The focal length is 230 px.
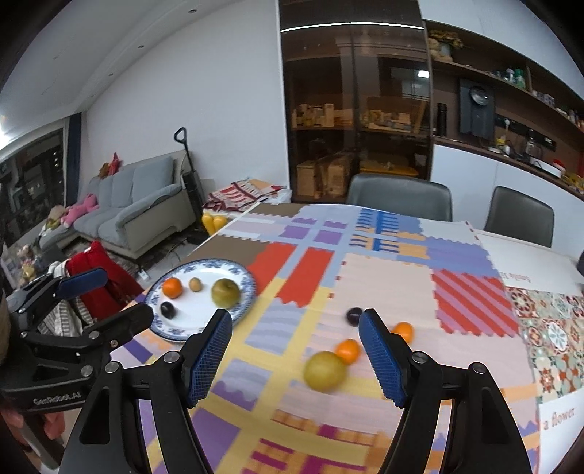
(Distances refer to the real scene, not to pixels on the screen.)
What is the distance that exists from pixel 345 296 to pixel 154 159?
100.33 inches

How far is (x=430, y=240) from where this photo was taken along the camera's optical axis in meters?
0.508

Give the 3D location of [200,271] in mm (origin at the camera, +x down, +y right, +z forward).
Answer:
(41, -196, 436)

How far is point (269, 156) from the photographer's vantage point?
5.398 ft

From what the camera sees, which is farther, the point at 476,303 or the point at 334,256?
the point at 334,256

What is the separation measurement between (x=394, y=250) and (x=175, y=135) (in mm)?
1851

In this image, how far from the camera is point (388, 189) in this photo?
0.674 metres

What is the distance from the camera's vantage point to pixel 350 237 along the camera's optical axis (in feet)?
1.768

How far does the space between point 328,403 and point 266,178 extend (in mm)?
1750

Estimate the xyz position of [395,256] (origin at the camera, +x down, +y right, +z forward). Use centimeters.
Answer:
(1.2, 21.7, 45.4)

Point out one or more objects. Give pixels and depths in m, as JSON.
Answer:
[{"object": "green apple", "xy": [225, 292], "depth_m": 0.326}, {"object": "small brown fruit", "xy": [195, 284], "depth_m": 0.379}, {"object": "sofa", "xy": [139, 204], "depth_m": 1.477}, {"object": "blue-and-white plate", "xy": [196, 320], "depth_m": 0.326}, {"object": "dark plum", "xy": [168, 310], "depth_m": 0.320}]

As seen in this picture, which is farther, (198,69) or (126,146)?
(126,146)

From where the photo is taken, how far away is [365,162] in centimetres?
117.1

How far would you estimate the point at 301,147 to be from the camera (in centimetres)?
131.3

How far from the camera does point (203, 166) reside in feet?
6.234

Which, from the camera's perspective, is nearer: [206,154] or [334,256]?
[334,256]

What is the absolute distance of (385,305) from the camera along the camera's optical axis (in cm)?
34.1

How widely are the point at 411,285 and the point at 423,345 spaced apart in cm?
13.7
